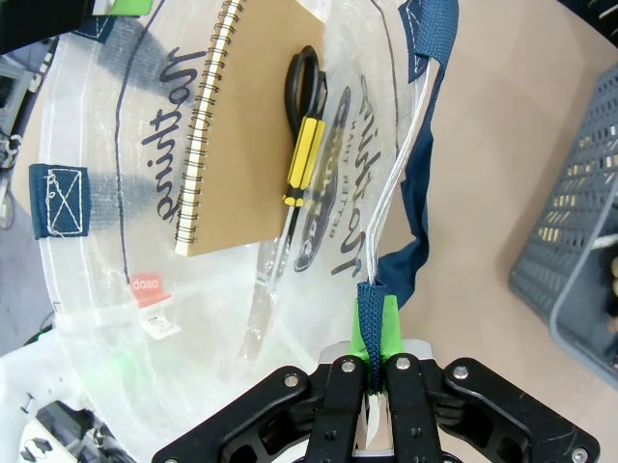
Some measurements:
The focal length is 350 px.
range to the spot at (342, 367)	4.1 inches
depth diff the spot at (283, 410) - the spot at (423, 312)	-9.5 inches
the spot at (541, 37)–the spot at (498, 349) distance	14.2 inches
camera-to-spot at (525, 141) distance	12.1 inches
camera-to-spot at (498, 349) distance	12.6 inches
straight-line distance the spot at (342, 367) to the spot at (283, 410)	0.9 inches
